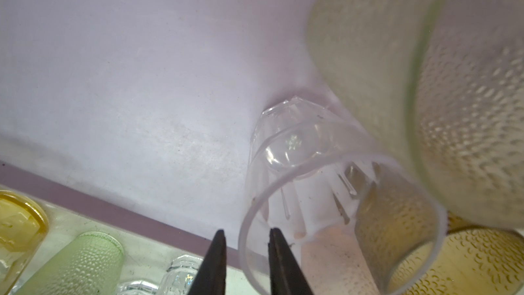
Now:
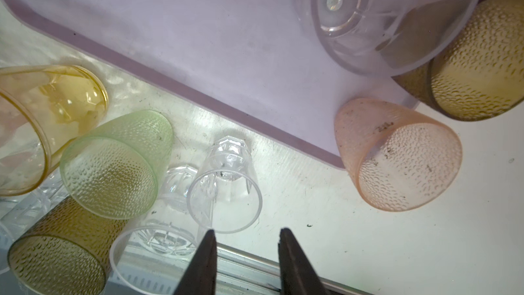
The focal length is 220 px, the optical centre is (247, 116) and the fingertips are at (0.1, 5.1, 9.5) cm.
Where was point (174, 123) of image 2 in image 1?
[124, 243]
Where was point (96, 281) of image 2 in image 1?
out of view
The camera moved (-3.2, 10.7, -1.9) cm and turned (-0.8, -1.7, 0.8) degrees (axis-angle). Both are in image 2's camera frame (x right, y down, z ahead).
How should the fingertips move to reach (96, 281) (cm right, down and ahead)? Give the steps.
Match in image 1: out of view, so can't triangulate
Depth: about 18.6 cm
Right of the camera: about -12.8 cm
Down from the camera: about 13.1 cm
Offset = (right, down, depth) - fingertips = (-12.8, 13.1, 18.6) - (0.1, 5.1, 9.5) = (-12.9, 8.0, 9.1) cm
Would closing now pinch that exact spot? no
